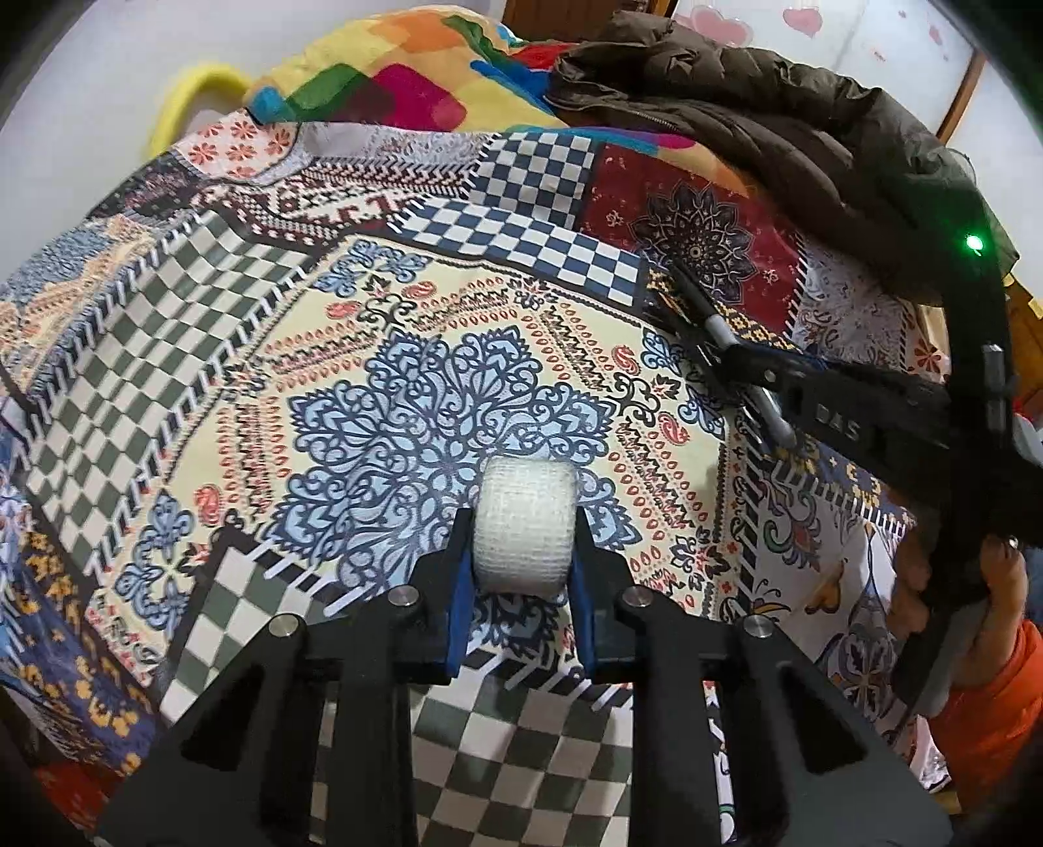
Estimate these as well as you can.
| larger camera distance the white gauze roll or the patchwork bedspread seen at (266,372) | the patchwork bedspread |
| length estimate for the white gauze roll | 1.4 inches |
| gripper opening for the white gauze roll | 1.0 inches |
